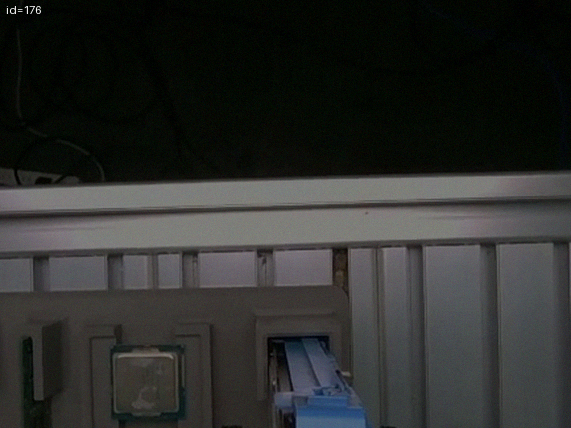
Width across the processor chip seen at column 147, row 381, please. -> 36 millimeters
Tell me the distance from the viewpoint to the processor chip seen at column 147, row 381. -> 258 millimeters
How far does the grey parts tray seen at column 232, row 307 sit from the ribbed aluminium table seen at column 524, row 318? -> 157 millimeters
